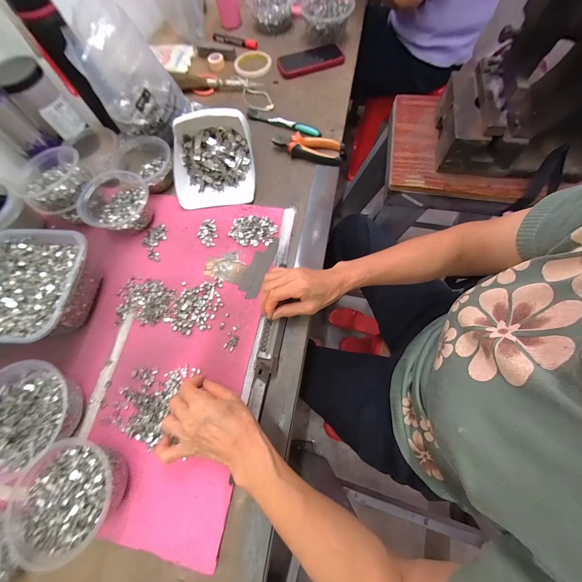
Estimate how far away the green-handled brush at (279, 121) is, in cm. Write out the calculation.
Edges: (246, 112), (321, 134)
Physical size parallel to the image plane ≈ 17.7 cm
Apparent size = √((321 - 246)² + (134 - 112)²) = 78 px
Focal length ≈ 250 px
Depth = focal length × physical size / apparent size = 250 × 17.7 / 78 = 56.7 cm
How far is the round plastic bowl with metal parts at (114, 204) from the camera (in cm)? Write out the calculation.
Edges: (76, 207), (152, 207)
Physical size parallel to the image plane ≈ 14.0 cm
Apparent size = 152 - 76 = 76 px
Depth = focal length × physical size / apparent size = 250 × 14.0 / 76 = 46.1 cm
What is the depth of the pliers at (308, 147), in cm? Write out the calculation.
Edges: (272, 141), (344, 155)
Physical size parallel to the image plane ≈ 15.5 cm
Apparent size = √((344 - 272)² + (155 - 141)²) = 73 px
Depth = focal length × physical size / apparent size = 250 × 15.5 / 73 = 53.1 cm
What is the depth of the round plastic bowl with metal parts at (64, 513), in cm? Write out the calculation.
Edges: (7, 549), (123, 457)
Physical size parallel to the image plane ≈ 18.1 cm
Apparent size = √((123 - 7)² + (549 - 457)²) = 148 px
Depth = focal length × physical size / apparent size = 250 × 18.1 / 148 = 30.6 cm
